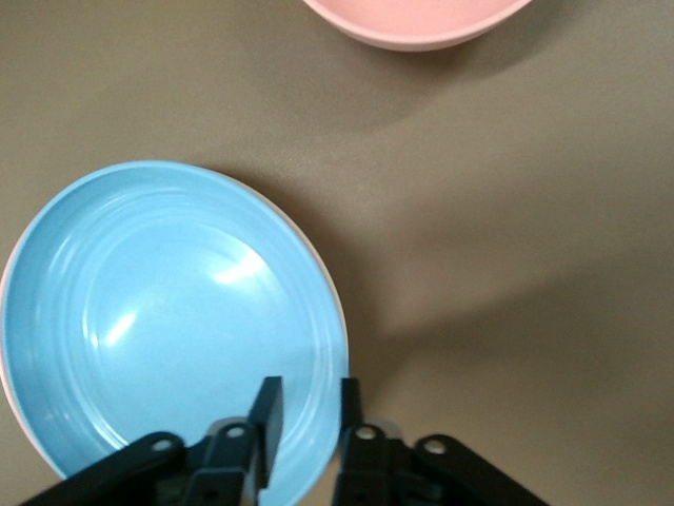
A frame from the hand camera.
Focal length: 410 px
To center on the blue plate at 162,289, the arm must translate left.
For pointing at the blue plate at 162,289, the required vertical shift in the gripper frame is up.
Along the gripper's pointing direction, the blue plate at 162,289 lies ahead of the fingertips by 7.6 centimetres.
